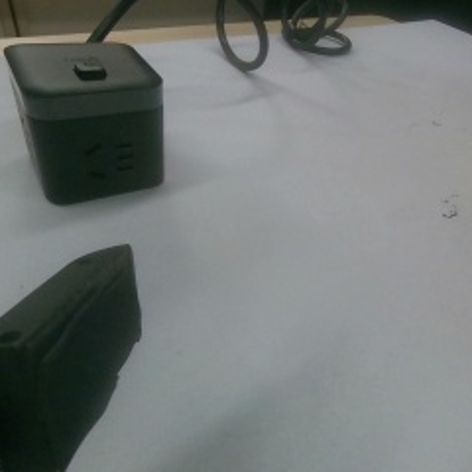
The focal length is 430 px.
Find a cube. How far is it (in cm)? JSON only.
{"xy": [83, 118], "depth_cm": 18.5}
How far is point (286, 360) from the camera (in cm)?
16.4
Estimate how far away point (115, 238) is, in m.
0.198
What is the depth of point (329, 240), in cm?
22.2
